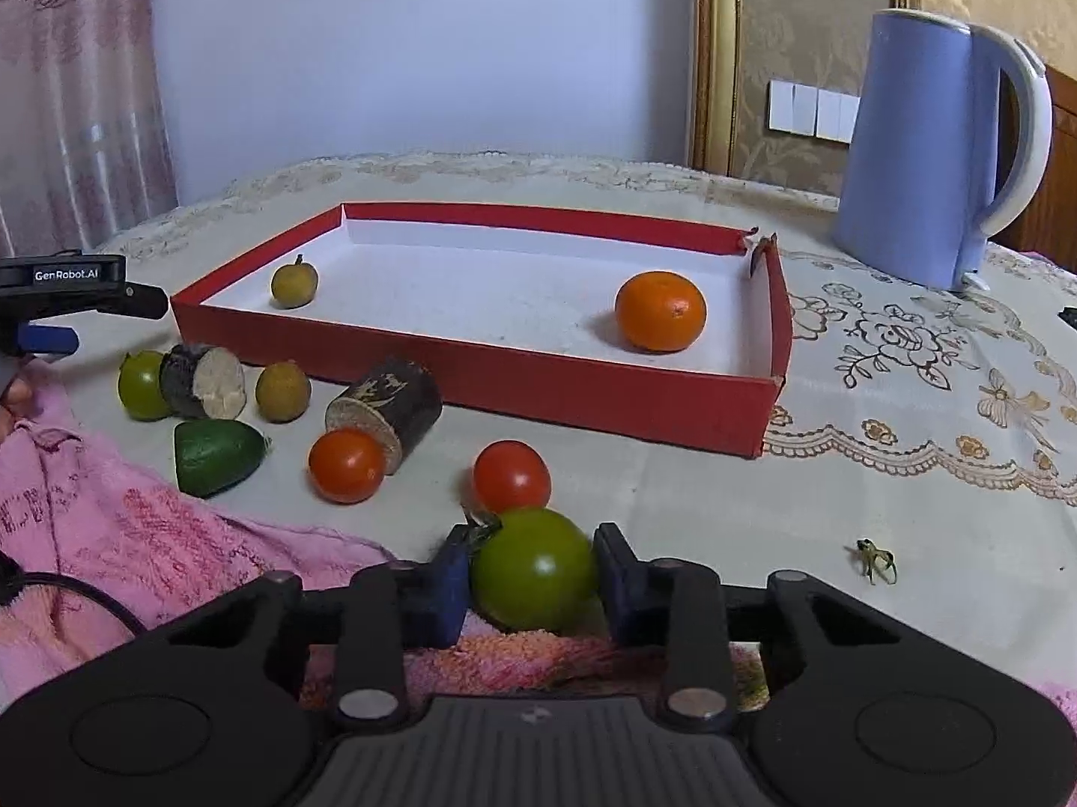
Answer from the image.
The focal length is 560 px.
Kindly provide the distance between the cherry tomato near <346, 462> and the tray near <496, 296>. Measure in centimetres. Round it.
18 cm.
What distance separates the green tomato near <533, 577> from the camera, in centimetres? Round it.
12 cm.
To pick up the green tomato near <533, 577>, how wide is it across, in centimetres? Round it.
3 cm.
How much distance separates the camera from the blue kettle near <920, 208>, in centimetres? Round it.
35 cm.
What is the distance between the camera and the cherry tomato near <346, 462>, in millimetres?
180 mm.
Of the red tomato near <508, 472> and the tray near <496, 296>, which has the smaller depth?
The red tomato.
